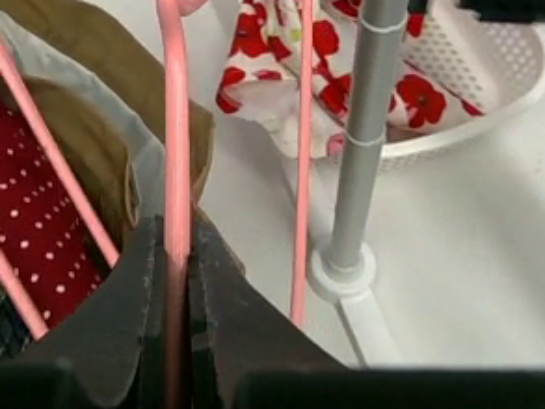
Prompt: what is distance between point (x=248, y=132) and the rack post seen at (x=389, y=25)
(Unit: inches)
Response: About 15.7 inches, straight-line.

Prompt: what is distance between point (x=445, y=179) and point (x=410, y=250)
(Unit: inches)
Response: About 3.2 inches, straight-line.

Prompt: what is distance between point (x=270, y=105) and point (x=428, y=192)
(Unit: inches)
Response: About 7.0 inches, straight-line.

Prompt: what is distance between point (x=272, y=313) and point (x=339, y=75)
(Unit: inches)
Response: About 21.7 inches, straight-line.

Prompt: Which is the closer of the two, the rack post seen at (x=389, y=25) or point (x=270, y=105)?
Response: The rack post seen at (x=389, y=25) is closer.

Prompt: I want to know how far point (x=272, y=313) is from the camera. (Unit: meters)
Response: Its depth is about 0.096 meters.

